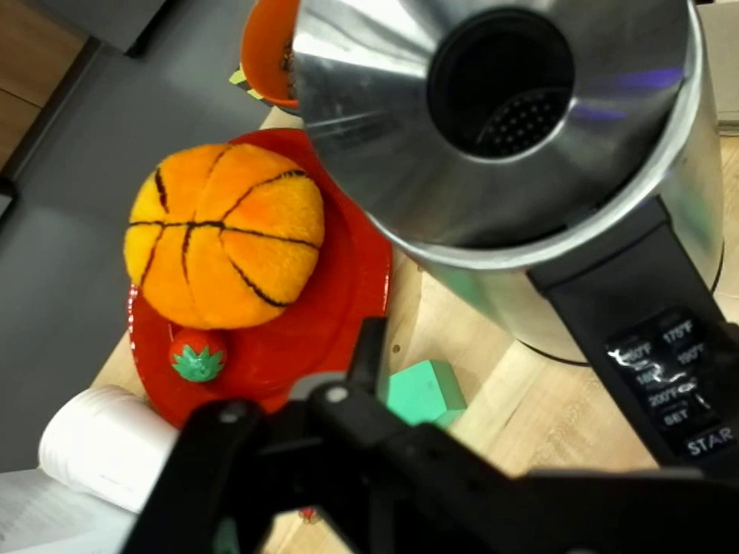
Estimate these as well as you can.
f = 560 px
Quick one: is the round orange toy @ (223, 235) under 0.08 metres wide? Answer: No
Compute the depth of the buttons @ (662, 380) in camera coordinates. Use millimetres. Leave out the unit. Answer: 155
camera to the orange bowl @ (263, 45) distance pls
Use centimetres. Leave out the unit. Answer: 45.0
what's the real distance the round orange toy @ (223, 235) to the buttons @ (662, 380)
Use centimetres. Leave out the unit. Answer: 30.3
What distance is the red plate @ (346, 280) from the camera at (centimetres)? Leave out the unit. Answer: 42.7
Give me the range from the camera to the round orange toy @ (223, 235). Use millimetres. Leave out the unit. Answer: 372
